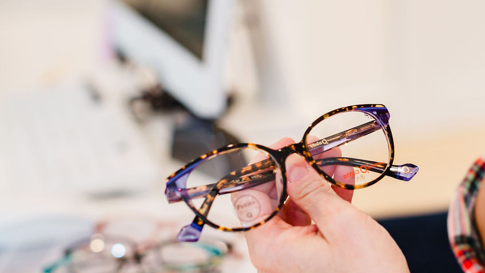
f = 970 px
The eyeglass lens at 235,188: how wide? about 5.6 cm
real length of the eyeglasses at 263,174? about 13.7 cm
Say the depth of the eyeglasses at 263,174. about 56.5 cm
